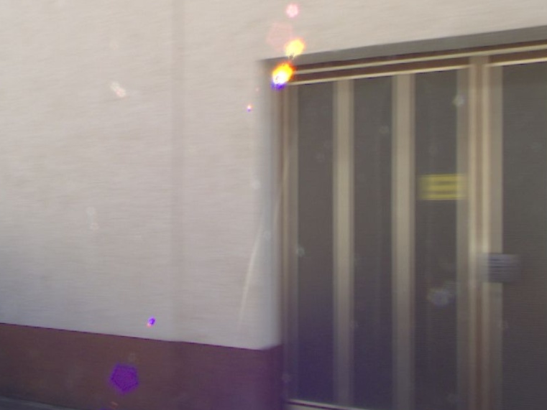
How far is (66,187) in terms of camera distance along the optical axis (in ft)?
17.6

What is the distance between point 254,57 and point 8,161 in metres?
2.32

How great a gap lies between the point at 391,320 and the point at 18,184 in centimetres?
311

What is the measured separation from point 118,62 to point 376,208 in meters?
2.16

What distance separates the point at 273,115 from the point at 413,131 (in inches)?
37.1

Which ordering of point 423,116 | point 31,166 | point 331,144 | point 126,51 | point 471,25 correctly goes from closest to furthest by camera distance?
point 471,25 → point 423,116 → point 331,144 → point 126,51 → point 31,166

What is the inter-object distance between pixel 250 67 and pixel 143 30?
0.93m

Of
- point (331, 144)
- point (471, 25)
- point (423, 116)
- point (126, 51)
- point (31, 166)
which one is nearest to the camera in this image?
point (471, 25)

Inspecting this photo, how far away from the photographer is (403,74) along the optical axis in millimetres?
4578

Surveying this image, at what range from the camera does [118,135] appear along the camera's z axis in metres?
5.19

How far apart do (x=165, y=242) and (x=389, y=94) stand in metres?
1.81

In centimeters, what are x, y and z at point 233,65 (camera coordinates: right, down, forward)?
(-28, -92, 483)

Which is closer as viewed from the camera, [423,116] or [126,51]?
[423,116]

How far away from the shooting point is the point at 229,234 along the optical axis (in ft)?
15.7

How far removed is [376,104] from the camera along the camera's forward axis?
15.3ft

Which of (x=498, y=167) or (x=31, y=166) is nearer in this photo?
(x=498, y=167)

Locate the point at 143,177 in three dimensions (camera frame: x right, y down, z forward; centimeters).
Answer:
(-95, -19, 507)

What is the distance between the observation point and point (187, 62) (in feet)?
16.3

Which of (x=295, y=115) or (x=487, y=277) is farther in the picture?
(x=295, y=115)

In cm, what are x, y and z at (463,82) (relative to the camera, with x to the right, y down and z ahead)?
(114, -72, 446)

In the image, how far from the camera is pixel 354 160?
4.75 meters

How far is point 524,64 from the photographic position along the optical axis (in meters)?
4.31

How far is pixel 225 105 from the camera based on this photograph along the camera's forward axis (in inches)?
191
